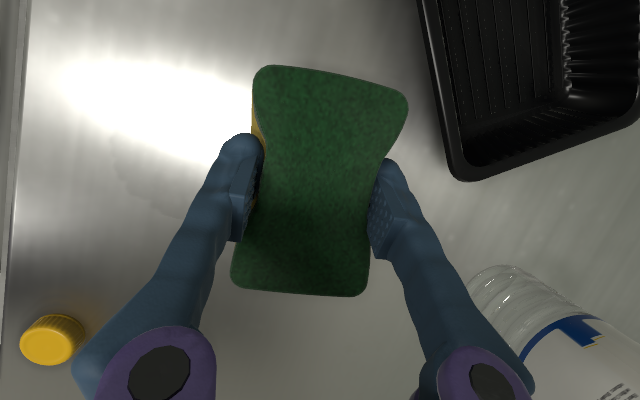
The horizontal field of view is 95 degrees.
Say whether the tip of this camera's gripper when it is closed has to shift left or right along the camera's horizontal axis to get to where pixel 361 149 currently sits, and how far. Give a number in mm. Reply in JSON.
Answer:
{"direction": "right", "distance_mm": 20}

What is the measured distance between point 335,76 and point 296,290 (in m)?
0.094

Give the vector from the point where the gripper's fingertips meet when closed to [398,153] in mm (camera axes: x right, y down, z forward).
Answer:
(55, -19, 58)

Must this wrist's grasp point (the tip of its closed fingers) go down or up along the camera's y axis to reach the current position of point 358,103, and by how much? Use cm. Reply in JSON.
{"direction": "up", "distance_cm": 2.7}

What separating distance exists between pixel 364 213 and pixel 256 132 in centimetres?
5.9

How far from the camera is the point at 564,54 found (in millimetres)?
187

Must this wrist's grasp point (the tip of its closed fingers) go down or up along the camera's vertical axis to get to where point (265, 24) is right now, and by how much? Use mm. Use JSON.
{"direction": "up", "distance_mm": 85}

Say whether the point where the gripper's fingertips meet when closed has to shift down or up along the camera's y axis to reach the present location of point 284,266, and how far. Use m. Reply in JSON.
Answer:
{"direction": "down", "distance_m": 0.041}

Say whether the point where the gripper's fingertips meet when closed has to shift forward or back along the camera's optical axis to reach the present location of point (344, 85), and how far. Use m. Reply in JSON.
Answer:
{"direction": "back", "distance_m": 0.021}

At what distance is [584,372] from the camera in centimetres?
14.4

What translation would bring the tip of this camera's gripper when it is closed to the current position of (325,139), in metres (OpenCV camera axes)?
(0.005, -0.013, -0.017)

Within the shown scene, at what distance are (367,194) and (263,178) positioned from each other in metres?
0.043

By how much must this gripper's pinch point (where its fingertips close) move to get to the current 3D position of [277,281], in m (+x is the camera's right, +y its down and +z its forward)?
(-0.016, 0.048, -0.001)

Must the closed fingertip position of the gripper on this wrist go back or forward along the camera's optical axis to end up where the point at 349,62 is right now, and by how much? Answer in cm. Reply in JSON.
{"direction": "forward", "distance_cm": 3.8}

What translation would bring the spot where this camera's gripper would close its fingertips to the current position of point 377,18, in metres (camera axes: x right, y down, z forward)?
(0.036, -0.093, 0.034)

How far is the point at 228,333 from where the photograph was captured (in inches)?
8.54

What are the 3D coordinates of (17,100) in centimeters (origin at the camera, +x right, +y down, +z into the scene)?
(-17.5, -5.8, 17.1)

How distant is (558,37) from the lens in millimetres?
184

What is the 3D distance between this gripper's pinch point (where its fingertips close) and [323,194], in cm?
1.4

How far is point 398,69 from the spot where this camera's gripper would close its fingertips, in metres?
0.095
